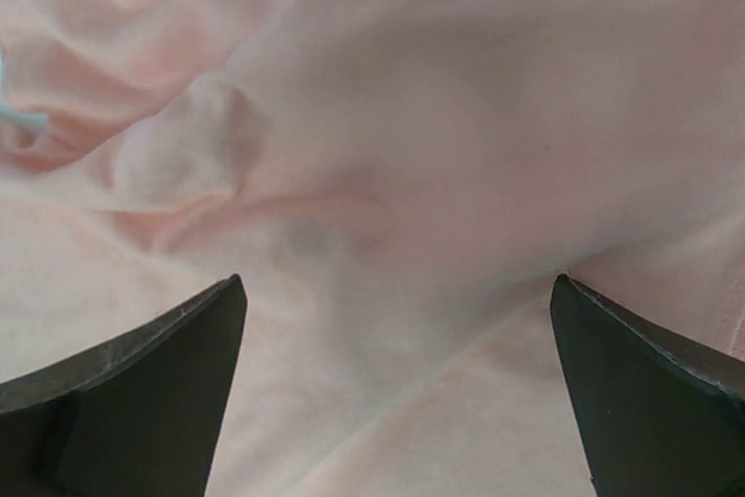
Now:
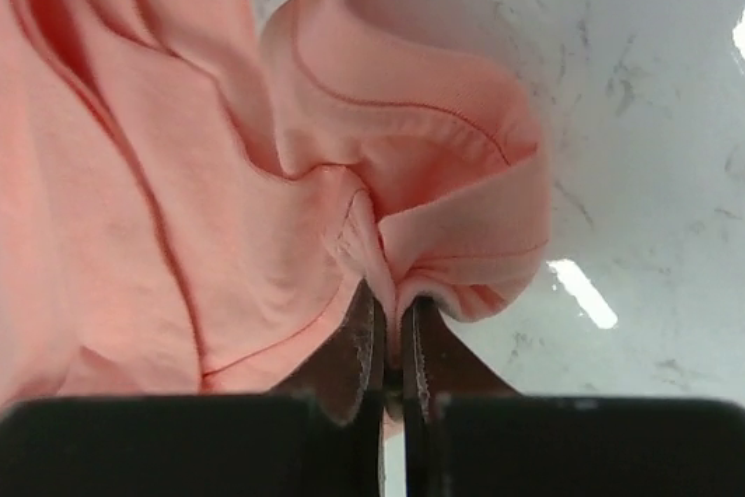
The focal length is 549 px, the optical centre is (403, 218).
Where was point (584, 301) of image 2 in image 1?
out of view
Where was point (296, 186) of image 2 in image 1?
out of view
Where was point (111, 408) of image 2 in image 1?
on the gripper
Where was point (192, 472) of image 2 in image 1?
on the gripper
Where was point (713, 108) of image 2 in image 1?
out of view
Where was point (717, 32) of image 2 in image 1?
out of view
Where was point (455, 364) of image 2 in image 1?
on the gripper
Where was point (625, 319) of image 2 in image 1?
out of view
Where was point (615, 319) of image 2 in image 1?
out of view
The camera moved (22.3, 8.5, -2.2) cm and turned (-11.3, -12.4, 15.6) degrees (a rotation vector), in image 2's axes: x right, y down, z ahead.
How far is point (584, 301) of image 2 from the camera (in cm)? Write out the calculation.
In image 1: out of view, so can't triangulate
Depth by eye ≈ 14.4 cm
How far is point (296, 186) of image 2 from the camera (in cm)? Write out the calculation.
In image 1: out of view, so can't triangulate
Depth by eye ≈ 15.4 cm
